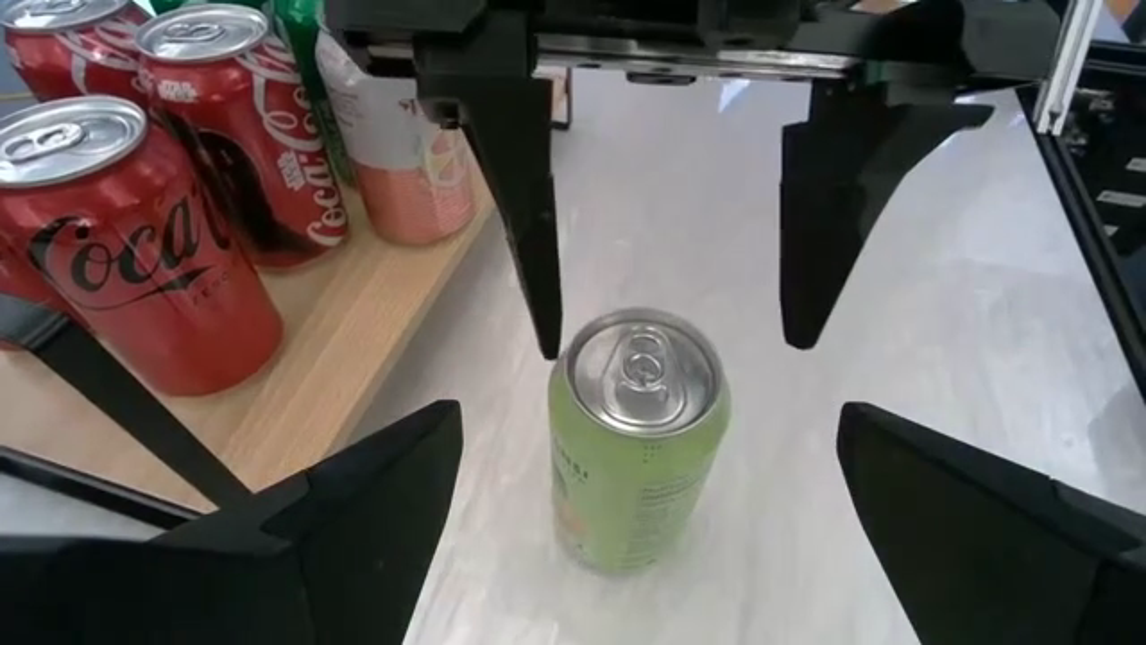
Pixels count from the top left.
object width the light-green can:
5.6 cm
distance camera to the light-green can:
18.0 cm
